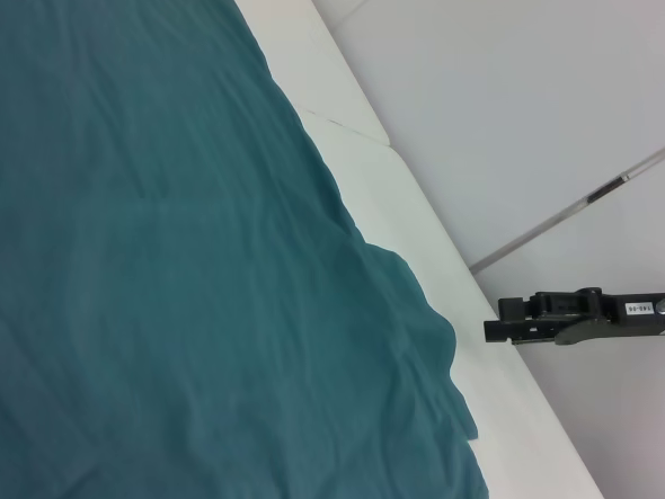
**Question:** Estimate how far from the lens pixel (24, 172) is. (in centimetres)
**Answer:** approx. 30.3 cm

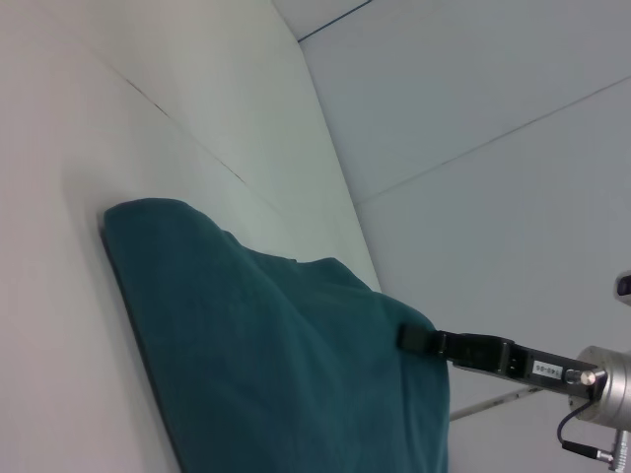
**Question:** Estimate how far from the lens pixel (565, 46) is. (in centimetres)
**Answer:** approx. 92.8 cm

